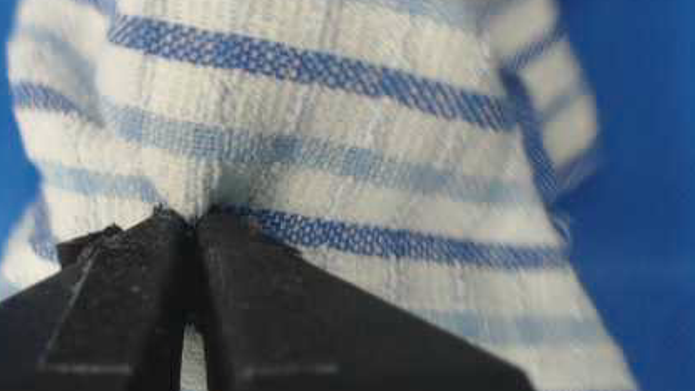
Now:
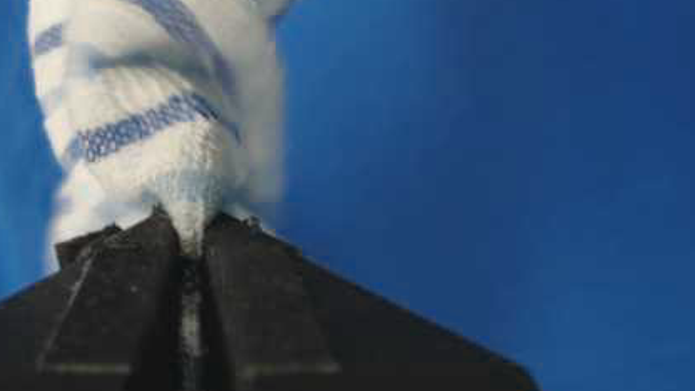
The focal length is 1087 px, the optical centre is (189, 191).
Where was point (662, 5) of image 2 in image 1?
out of view
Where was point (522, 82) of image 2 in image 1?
out of view
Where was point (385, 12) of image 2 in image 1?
out of view
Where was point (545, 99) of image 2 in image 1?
out of view
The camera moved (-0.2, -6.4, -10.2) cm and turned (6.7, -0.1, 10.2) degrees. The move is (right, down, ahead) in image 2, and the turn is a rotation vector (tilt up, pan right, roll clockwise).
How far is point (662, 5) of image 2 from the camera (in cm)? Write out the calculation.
Match in image 1: out of view, so can't triangulate
Depth by eye ≈ 36.2 cm
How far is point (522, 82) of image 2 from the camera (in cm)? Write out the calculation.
Match in image 1: out of view, so can't triangulate
Depth by eye ≈ 36.0 cm
